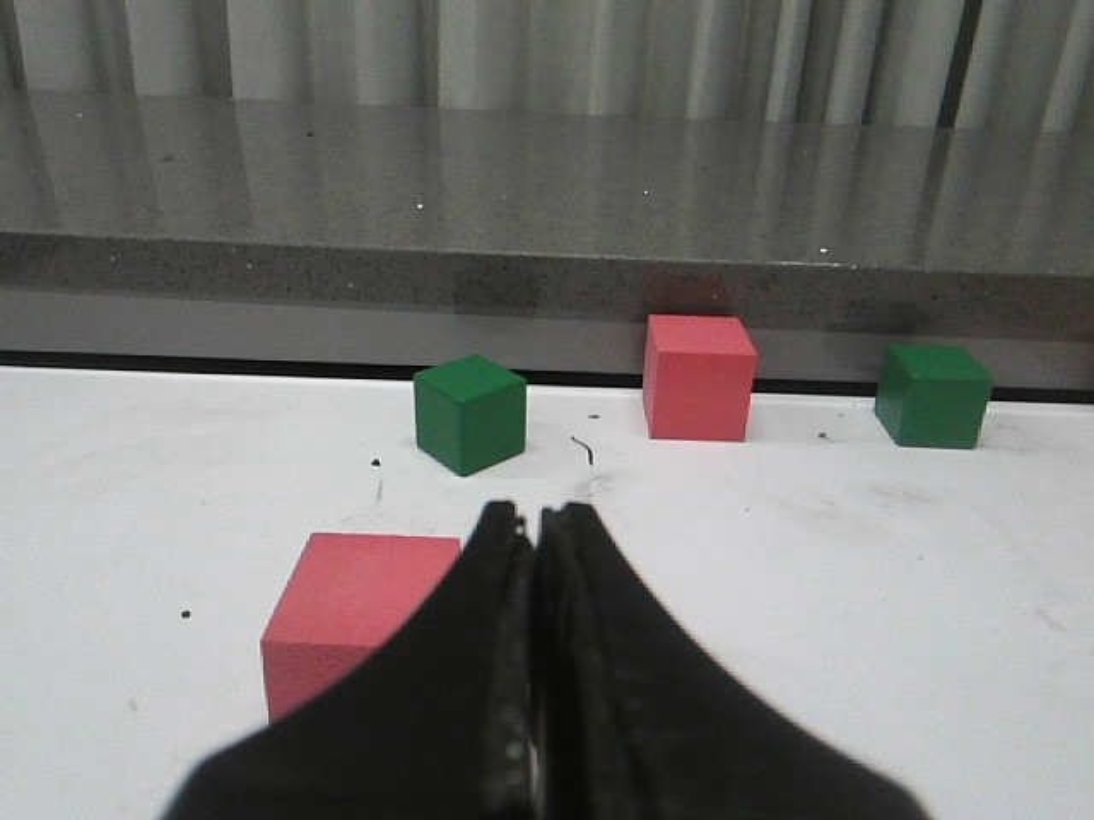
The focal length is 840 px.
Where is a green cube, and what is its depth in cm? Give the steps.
Location: (470, 412)
Endpoints: (470, 356), (470, 475)
Size in the image = 475 - 356 = 119 px
Physical size: about 7.2 cm
Depth = focal length * physical size / size in the image = 840 * 7.2 / 119 = 50.8 cm
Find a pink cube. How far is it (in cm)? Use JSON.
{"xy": [351, 617], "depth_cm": 28.7}
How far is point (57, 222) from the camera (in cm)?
57.6
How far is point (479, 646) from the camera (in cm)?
7.9
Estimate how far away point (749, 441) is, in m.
0.53
